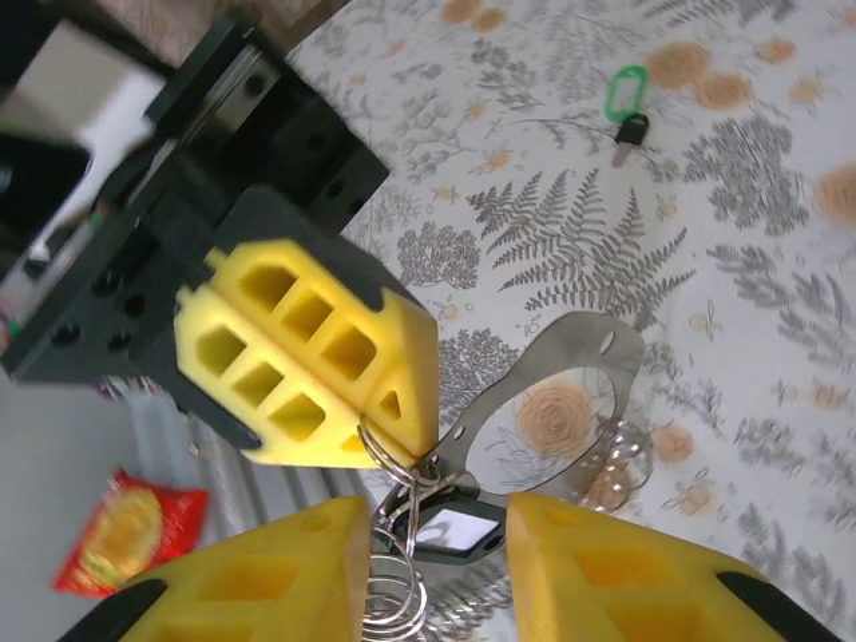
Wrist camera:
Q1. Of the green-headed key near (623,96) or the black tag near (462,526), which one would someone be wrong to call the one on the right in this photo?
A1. The black tag.

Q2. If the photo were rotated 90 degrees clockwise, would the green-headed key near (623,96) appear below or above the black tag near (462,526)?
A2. Below.

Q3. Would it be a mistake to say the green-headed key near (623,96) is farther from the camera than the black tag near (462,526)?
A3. No.

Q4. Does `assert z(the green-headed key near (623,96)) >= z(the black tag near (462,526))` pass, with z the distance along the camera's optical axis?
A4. Yes.

